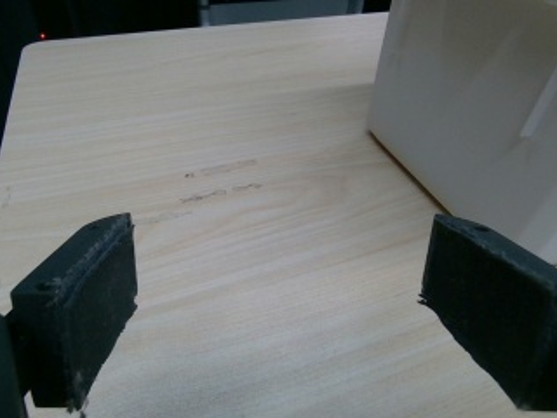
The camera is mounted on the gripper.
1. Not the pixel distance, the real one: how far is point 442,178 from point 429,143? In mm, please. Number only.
24
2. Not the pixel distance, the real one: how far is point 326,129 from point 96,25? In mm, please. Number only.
1162
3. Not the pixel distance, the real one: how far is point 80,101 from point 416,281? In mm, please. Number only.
304
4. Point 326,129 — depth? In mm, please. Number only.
310
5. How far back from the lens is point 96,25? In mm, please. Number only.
1148
